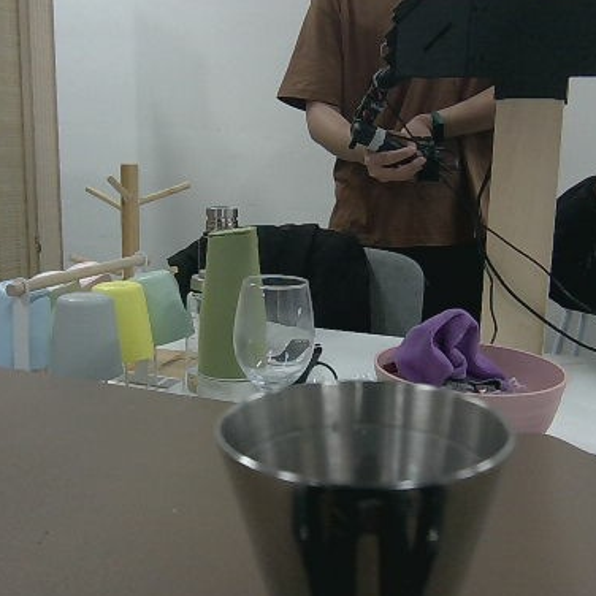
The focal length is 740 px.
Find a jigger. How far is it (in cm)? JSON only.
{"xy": [379, 565], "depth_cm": 19.5}
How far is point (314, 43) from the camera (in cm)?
161.6
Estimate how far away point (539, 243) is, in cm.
108.2
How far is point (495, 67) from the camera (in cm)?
106.7
